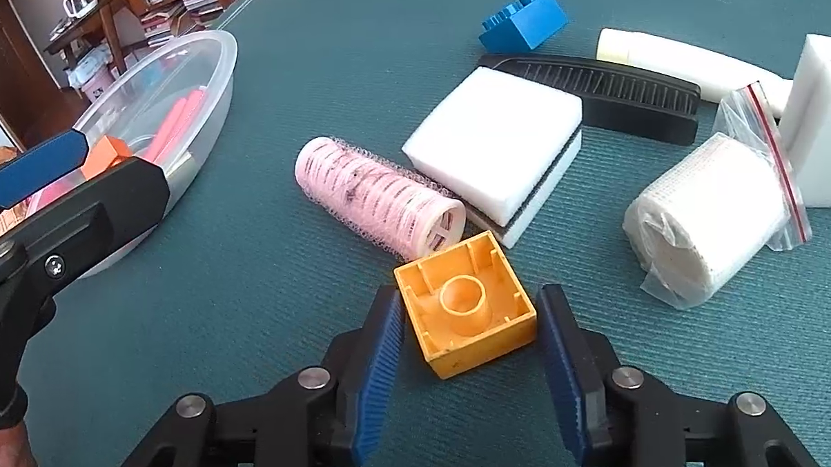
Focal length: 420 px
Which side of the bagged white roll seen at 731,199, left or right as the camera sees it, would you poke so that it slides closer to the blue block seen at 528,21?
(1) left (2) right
2
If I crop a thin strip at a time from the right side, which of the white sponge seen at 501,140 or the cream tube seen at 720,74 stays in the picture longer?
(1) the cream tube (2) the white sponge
2
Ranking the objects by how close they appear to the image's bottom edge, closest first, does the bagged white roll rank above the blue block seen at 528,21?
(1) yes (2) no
1
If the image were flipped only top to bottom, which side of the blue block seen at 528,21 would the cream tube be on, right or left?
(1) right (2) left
1
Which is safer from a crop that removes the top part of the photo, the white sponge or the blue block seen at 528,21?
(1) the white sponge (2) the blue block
1
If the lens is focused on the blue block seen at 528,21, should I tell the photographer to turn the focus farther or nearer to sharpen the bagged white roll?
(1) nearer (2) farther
1
